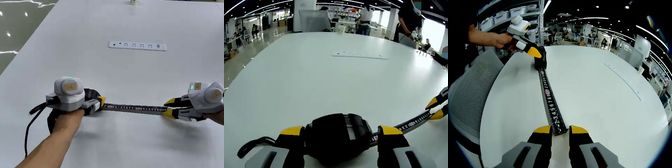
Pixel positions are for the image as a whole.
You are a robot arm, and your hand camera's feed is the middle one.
- Please tell me the depth of the black rounded tape-measure case @ (337,141) as seen from the camera. Report lengths in millimetres. Leave out the unit.
= 82
- how far past pixel (273,73) is pixel (400,72), depth-wise
Report lengths in millimetres. Leave out the unit.
= 65
- Which is farther out, pixel (392,16) or pixel (365,114)?
= pixel (392,16)
- Is pixel (314,27) more than 500 millimetres from where the picture was taken? Answer yes or no.
= yes
- What distance is pixel (352,112) from the camera at (millimetres)? Leave out the unit.
= 210
- Pixel (359,59) is how far from the camera (millimetres)? Leave out the unit.
= 427
- How much is the distance from pixel (392,16) to the black rounded tape-measure case @ (337,141) (millimetres)? Leave out the unit.
= 6799
- Distance from pixel (352,112) to pixel (400,72) (millimetres)? Leave out the unit.
= 324
